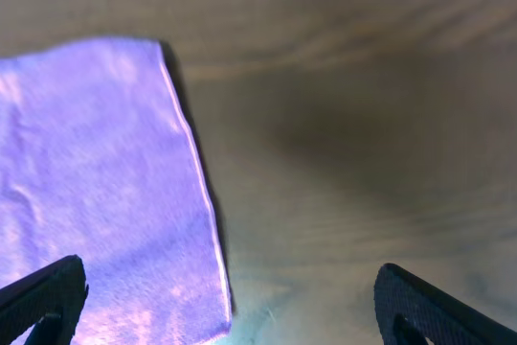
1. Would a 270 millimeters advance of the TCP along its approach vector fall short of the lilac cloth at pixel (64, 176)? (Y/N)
N
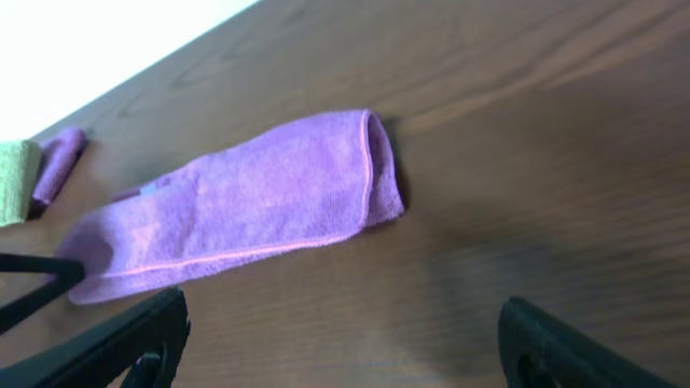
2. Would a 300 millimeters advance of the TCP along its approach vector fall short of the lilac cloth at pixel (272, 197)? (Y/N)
N
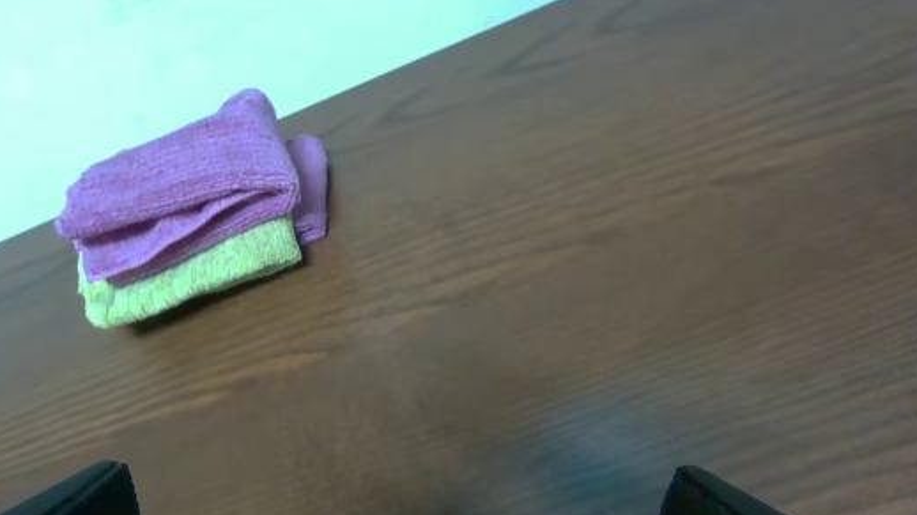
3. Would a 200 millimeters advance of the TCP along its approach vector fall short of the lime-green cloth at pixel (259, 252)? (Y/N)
Y
